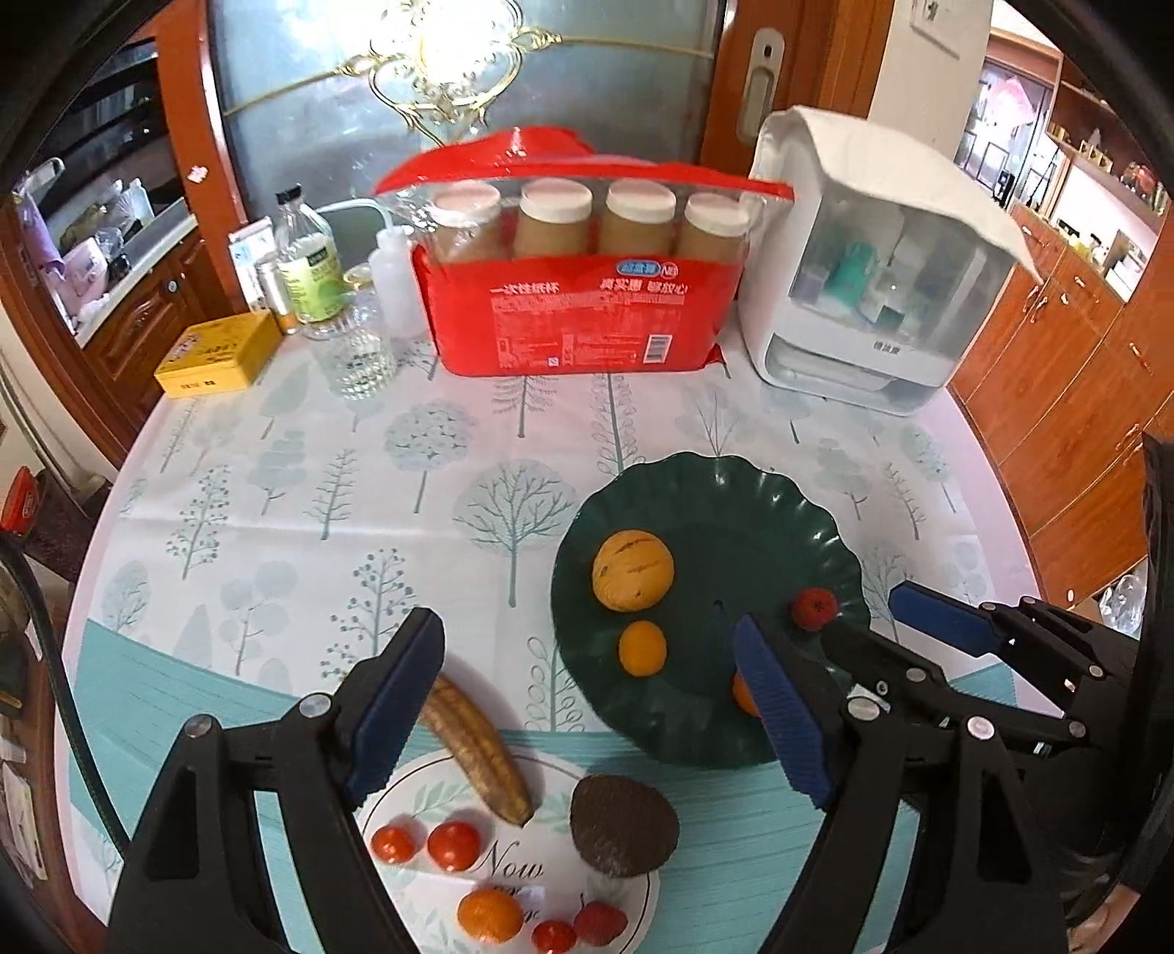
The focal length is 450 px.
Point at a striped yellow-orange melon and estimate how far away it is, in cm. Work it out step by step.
Location: (633, 564)
Opposite edges: (592, 570), (673, 570)
Span in the image = 673 - 592 = 81 px
Physical span ≈ 5.3 cm
Depth = focal length × physical span / span in the image = 450 × 5.3 / 81 = 29.4 cm
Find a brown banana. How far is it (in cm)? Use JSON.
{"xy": [450, 713], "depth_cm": 24.1}
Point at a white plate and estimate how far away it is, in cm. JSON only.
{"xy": [536, 862], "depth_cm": 21.8}
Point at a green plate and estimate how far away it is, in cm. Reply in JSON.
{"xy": [743, 538], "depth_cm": 34.6}
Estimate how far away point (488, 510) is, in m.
0.358
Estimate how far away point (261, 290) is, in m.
0.422
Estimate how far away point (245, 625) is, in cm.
28.4
